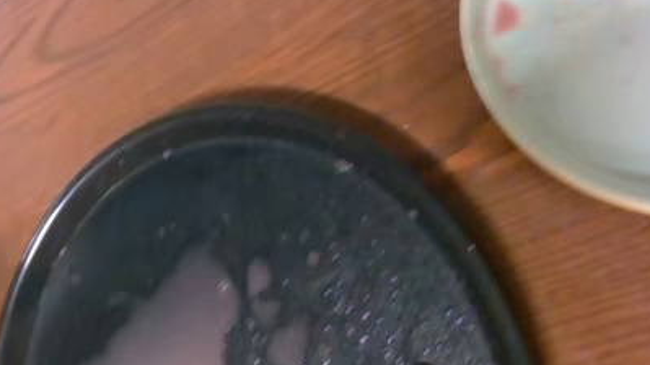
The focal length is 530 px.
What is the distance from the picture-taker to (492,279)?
0.779 ft

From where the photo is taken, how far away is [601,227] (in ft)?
0.783

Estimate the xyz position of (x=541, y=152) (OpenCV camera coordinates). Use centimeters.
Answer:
(9.0, -1.2, 23.4)

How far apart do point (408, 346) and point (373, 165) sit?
9.0cm

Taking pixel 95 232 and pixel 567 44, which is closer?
pixel 567 44

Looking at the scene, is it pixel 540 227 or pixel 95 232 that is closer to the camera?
pixel 540 227

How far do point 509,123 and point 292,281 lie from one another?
133 millimetres

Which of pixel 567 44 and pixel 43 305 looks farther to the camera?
pixel 43 305

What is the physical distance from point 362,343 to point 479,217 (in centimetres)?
8.3

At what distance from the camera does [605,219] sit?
0.784 feet

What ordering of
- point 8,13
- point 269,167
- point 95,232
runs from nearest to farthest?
point 269,167
point 95,232
point 8,13

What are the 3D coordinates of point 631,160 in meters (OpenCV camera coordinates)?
(0.122, -0.008, 0.229)

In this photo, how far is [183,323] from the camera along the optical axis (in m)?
0.309

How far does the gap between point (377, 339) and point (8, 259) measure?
31.2 cm

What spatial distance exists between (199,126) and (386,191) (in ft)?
0.410

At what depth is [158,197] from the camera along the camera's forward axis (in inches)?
13.25

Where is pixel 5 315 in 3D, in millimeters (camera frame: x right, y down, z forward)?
(-234, 97, 357)

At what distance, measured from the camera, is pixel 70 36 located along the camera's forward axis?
420mm

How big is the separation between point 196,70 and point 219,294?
0.152 metres

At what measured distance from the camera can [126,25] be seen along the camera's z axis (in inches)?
15.54

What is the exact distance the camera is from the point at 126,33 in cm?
39.3

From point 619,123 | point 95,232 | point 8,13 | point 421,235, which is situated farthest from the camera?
point 8,13

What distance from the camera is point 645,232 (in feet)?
0.762
